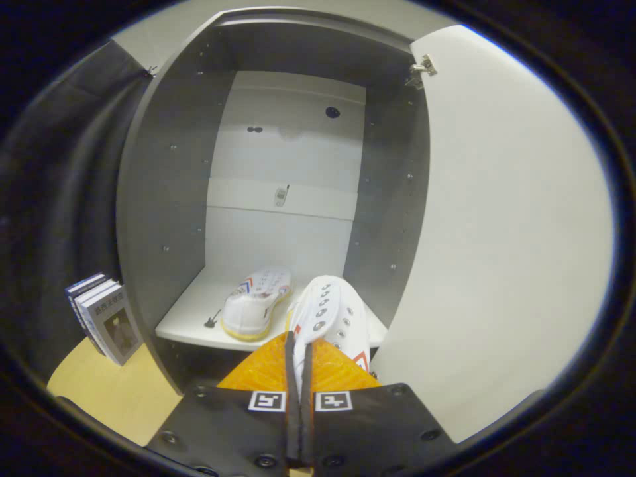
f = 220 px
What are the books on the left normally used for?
They are normally used for reading.
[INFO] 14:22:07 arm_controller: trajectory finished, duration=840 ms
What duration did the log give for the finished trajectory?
The log gave a duration of 840 ms.
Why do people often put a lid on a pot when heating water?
A lid traps heat and steam, so the water boils sooner.
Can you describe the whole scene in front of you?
I'm looking into an open cabinet with dark grey sides, a white back panel and a white door swung open to the right. A pair of white shoes with coloured markings is at the bottom, one resting on the white board and the other at my orange gripper fingers. To the left, a few books stand on a light wooden surface in front of dark fabric.
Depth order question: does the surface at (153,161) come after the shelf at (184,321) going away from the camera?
no
